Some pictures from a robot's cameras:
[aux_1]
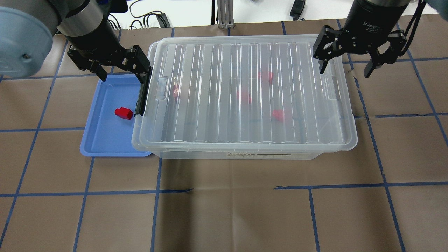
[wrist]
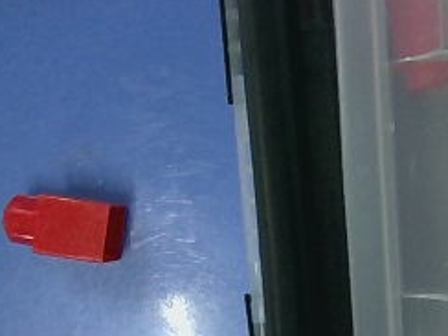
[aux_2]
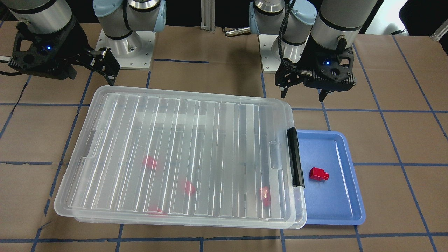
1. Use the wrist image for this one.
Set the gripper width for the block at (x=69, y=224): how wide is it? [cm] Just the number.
3.2
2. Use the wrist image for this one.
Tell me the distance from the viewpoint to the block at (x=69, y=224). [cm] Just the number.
43.4
